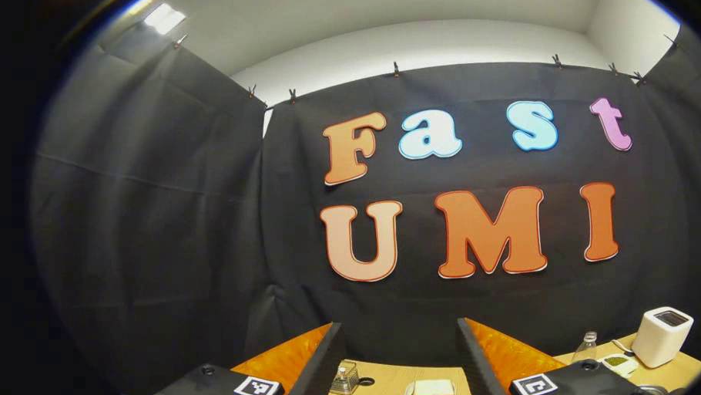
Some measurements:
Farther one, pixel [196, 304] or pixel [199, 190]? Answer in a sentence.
The more distant is pixel [199, 190].
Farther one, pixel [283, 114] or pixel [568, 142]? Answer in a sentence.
The more distant is pixel [283, 114].
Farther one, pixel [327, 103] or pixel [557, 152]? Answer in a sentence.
The more distant is pixel [327, 103].
